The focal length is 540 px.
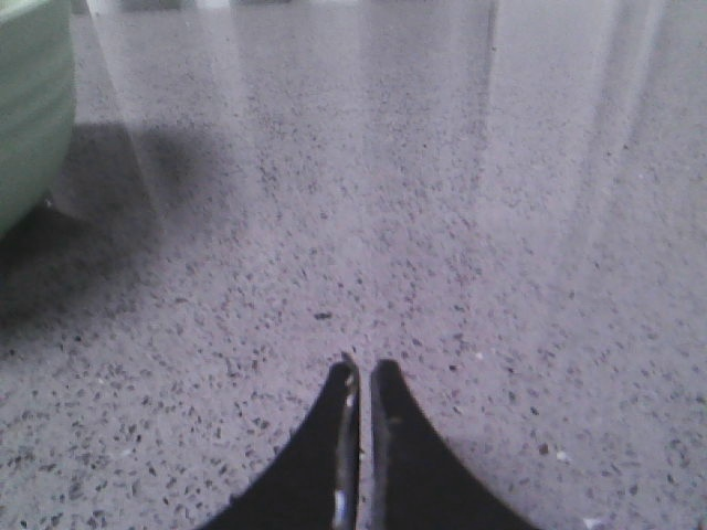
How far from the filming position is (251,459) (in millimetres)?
151

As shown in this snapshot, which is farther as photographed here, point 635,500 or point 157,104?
point 157,104

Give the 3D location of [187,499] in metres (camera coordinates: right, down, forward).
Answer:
(-0.045, 0.064, 0.142)

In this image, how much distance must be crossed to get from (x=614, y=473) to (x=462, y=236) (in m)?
0.112

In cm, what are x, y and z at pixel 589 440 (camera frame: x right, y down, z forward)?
(6.4, 5.2, 15.1)

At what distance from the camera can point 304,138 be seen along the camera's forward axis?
1.038 feet

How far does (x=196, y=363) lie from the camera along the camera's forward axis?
0.590 feet

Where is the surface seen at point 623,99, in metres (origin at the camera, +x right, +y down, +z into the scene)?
(0.166, -0.096, 0.341)

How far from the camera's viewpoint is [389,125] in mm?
327

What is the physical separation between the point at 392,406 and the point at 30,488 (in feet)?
0.376

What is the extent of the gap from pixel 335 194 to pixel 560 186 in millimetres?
109

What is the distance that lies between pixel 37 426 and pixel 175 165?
167mm

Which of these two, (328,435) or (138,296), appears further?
(138,296)

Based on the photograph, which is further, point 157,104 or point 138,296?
point 157,104

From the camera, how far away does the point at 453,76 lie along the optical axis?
390 millimetres

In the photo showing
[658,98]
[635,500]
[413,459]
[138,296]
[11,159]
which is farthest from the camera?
[658,98]

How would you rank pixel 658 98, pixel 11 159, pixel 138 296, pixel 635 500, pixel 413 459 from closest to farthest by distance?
1. pixel 413 459
2. pixel 635 500
3. pixel 11 159
4. pixel 138 296
5. pixel 658 98

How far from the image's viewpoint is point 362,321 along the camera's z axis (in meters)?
0.192

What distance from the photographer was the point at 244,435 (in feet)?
0.515

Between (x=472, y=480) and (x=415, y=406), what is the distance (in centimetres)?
2.1

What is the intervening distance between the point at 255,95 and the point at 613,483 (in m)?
0.321

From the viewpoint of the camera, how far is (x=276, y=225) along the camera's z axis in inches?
9.59

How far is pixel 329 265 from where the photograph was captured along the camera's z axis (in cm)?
21.9
